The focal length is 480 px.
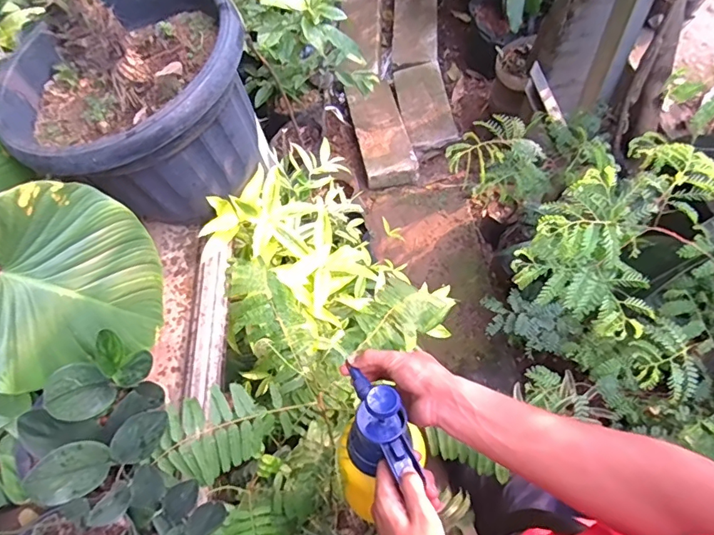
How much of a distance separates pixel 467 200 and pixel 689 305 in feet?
3.089

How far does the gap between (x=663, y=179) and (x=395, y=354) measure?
465 millimetres

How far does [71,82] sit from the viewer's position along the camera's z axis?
2.574 ft

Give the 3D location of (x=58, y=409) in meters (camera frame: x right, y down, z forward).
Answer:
(-0.331, 0.158, 0.535)

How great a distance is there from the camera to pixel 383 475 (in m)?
0.475

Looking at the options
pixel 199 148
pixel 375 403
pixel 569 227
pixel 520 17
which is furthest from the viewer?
pixel 520 17

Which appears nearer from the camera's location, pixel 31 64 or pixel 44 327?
pixel 44 327

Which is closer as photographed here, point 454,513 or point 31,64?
point 454,513

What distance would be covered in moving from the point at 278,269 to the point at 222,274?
0.110 m

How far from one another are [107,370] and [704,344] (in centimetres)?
94.5

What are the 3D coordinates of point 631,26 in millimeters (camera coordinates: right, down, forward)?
(564, -495, 991)

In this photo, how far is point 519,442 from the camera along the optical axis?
440mm

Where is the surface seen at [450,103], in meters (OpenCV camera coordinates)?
(0.390, -0.682, 2.006)

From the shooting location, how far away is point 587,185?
66.6cm

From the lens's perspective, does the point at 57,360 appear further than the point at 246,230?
No

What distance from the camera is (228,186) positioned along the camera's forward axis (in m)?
0.824

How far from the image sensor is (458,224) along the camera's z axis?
168.9cm

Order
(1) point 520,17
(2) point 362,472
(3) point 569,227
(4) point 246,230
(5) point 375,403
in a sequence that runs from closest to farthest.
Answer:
(5) point 375,403
(2) point 362,472
(3) point 569,227
(4) point 246,230
(1) point 520,17

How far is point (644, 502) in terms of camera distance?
0.382 meters

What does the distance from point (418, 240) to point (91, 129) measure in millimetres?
1137

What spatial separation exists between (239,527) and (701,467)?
0.572 meters

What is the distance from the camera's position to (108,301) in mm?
638

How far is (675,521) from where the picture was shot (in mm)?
369
